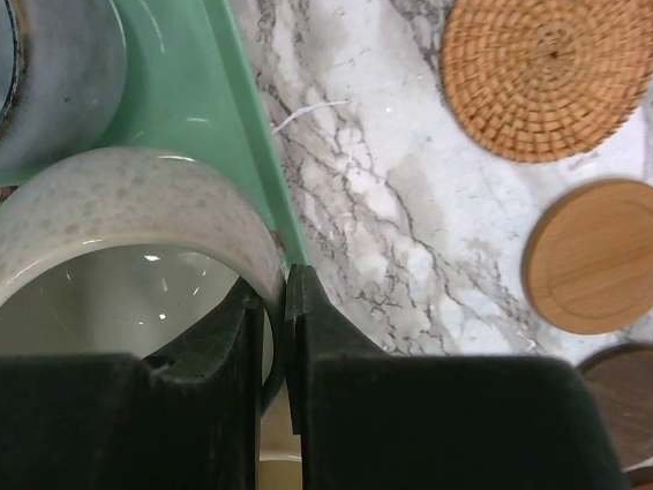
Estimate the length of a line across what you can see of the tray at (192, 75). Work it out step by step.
Real size ≈ 6.9 cm
Edges: (112, 123), (253, 80)
Apparent size = √((253 - 112)² + (123 - 80)²) = 147 px
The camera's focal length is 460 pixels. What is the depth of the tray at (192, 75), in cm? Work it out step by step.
Distance = focal length · real size / apparent size = 460 · 6.9 / 147 = 21.6 cm
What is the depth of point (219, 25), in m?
0.194
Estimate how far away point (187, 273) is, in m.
0.156
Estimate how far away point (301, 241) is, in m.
0.222
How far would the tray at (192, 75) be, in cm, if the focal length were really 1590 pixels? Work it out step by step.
Distance = focal length · real size / apparent size = 1590 · 6.9 / 147 = 74.6 cm
